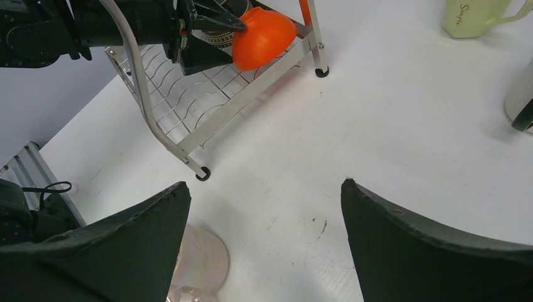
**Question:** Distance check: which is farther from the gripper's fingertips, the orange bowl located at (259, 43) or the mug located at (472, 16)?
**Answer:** the mug

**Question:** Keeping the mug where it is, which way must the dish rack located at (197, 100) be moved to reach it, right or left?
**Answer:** right

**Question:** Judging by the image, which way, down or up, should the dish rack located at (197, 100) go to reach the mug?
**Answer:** up

